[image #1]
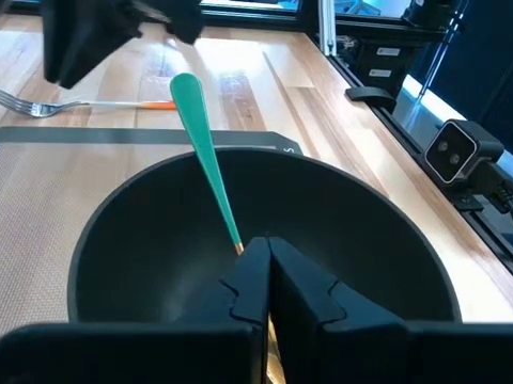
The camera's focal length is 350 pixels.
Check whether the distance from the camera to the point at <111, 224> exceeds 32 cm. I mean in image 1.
no
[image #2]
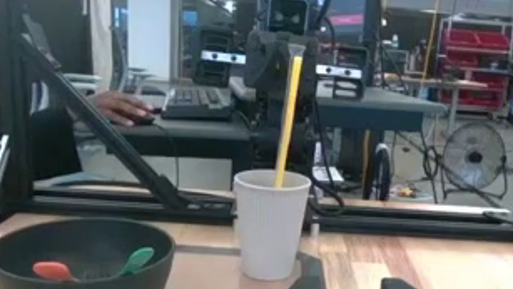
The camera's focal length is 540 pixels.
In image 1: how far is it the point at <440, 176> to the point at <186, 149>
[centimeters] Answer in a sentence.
The actual distance between the point at <440, 176> and the point at <186, 149> is close to 23.6 cm.
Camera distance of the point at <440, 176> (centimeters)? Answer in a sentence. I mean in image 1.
In camera coordinates, the point at <440, 176> has a depth of 32.5 cm.
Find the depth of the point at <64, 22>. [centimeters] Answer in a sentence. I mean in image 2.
The point at <64, 22> is at a depth of 367.7 cm.
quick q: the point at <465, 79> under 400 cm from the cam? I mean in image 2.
no
